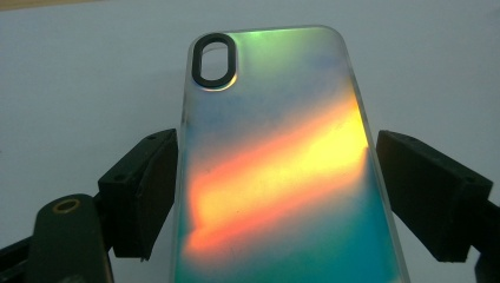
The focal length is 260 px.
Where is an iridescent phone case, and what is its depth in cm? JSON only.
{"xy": [283, 215], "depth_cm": 7.6}
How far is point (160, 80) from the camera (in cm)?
18.4
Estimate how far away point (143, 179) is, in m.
0.071
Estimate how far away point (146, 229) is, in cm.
7.4
